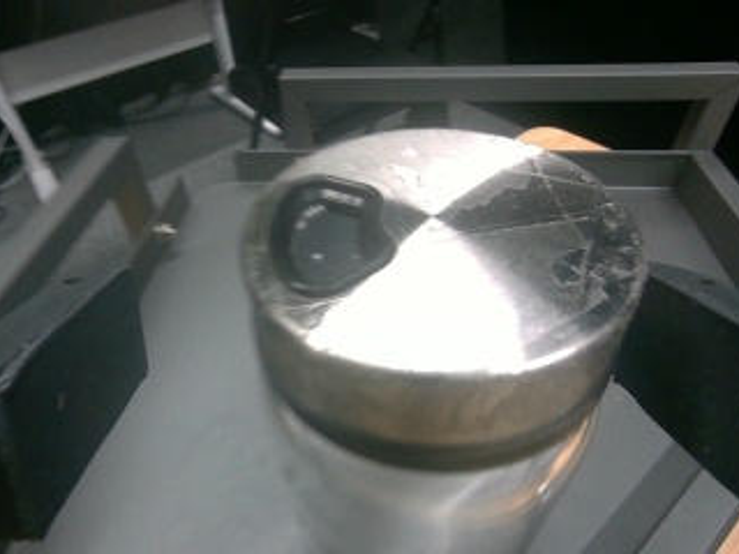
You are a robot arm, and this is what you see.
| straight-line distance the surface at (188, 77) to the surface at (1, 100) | 33.0 inches |
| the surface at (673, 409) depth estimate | 3.1 inches |
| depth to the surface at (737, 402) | 2.7 inches |
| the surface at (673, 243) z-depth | 8.4 inches |
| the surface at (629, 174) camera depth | 9.4 inches |
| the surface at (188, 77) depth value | 82.0 inches |
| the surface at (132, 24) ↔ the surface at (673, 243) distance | 77.1 inches |
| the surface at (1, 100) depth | 54.0 inches |
